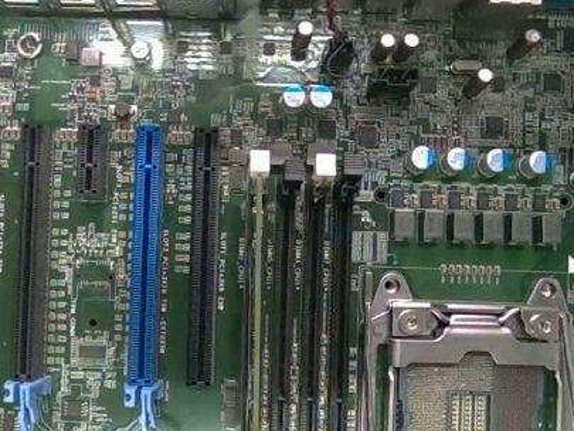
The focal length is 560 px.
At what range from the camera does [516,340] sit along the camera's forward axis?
0.658 feet

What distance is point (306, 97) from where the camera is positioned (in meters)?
0.204

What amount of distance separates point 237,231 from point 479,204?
88mm

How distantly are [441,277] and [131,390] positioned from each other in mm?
116

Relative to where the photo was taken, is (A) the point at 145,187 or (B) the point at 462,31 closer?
(A) the point at 145,187

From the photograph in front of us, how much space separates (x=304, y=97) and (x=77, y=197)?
0.089 meters

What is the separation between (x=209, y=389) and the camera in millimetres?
194

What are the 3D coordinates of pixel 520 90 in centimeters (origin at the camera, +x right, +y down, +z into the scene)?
(8.5, -4.5, 21.7)

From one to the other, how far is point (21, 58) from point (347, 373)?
0.165 m

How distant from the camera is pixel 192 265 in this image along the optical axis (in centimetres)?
19.6

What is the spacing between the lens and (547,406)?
8.00 inches

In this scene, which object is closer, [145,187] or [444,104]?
[145,187]

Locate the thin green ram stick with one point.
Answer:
(257,332)

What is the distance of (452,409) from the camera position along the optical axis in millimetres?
200

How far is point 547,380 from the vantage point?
20.4 centimetres

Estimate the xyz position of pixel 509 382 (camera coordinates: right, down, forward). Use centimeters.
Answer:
(7.8, 5.9, 20.2)

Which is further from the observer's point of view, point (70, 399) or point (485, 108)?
point (485, 108)

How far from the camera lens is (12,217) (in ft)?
0.635
